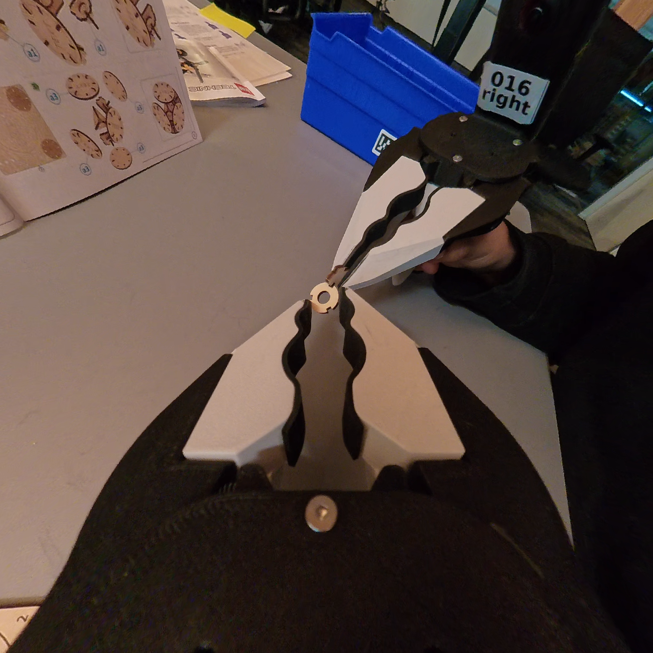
**Question:** Is the spot at (559, 288) nearer the camera than the spot at (650, 159) is? True or false?
**Answer:** True.

**Question:** please estimate depth for the spot at (244, 463)
**Answer:** Around 2.5 inches.

**Question:** Depth comparison between the spot at (633, 327) and the spot at (225, 431): which is farther?
**Answer:** The spot at (633, 327).

